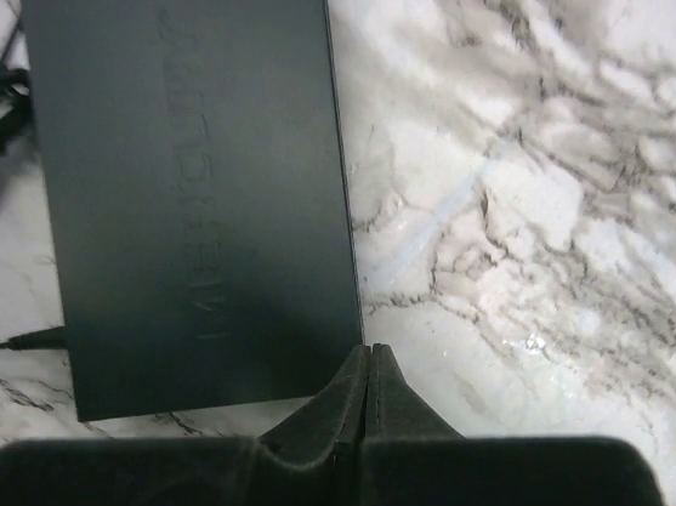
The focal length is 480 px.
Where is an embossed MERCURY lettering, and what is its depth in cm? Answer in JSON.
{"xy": [192, 188], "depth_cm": 15.6}
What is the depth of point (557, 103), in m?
0.186
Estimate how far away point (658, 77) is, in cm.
18.7
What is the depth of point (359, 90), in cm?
18.3
